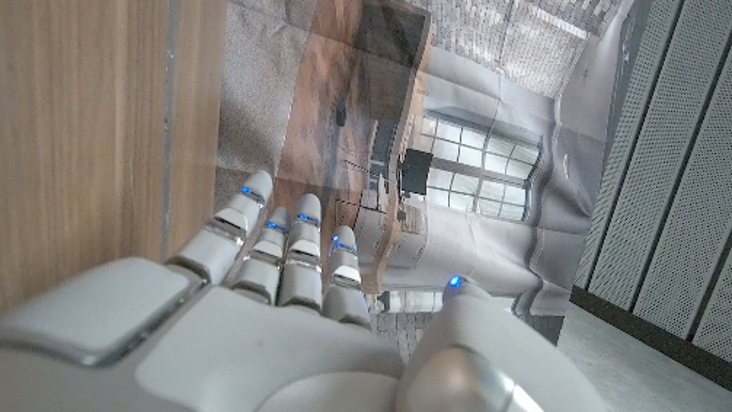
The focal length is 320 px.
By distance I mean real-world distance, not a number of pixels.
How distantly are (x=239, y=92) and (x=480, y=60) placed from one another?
43.0cm

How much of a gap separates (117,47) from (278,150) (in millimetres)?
364

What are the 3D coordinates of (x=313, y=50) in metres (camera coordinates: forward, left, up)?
(0.531, 0.084, 0.228)

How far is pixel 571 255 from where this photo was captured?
2.568 feet

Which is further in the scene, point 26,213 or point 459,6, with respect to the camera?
point 459,6

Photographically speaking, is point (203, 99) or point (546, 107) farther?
point (546, 107)

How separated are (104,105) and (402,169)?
0.500m

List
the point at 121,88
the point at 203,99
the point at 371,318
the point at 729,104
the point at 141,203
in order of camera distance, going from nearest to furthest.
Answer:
the point at 121,88 < the point at 141,203 < the point at 203,99 < the point at 371,318 < the point at 729,104

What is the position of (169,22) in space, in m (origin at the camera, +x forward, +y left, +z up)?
(0.231, 0.136, 0.117)

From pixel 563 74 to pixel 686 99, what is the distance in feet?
3.219

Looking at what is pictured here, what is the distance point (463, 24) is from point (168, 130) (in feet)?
1.754

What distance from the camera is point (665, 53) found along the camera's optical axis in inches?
52.56

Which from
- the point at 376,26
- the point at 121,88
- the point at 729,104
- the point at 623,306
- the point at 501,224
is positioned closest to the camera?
the point at 121,88

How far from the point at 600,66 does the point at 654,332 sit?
3.591ft

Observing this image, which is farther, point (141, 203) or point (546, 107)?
point (546, 107)

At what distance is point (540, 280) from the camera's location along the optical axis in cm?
75.7

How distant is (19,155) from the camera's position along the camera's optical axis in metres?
0.100

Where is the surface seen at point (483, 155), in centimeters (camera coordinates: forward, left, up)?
(66.0, -23.8, 9.3)

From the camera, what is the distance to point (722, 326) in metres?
1.065

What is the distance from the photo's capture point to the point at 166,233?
0.878 feet

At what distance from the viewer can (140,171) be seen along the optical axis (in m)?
0.200

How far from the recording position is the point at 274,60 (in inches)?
20.18

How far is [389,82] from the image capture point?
57.5 centimetres
